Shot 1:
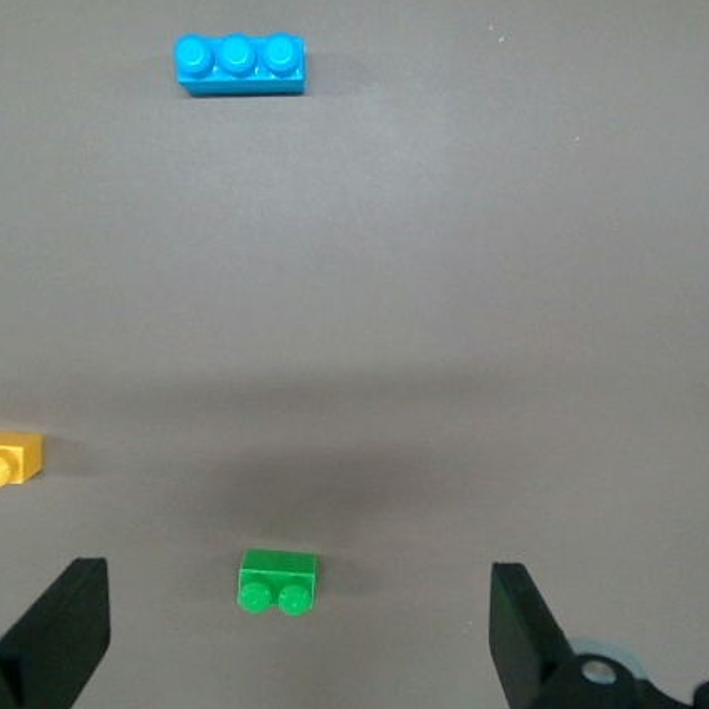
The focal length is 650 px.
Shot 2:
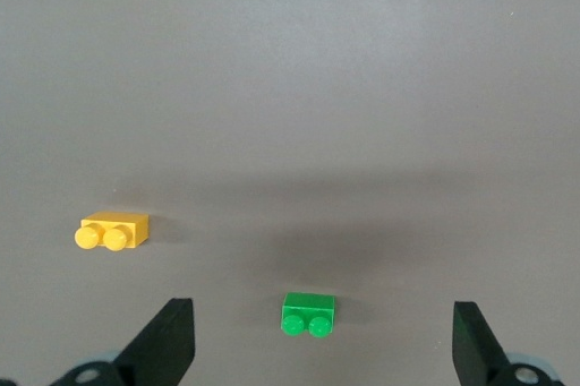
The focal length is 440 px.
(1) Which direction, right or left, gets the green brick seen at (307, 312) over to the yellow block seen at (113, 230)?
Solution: left
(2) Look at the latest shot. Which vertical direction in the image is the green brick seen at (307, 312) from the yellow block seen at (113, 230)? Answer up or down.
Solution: down
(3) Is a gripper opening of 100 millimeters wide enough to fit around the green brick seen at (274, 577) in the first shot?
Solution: yep
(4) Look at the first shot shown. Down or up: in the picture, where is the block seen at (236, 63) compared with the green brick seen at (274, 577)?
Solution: up
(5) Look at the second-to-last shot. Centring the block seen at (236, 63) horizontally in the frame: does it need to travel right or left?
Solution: right
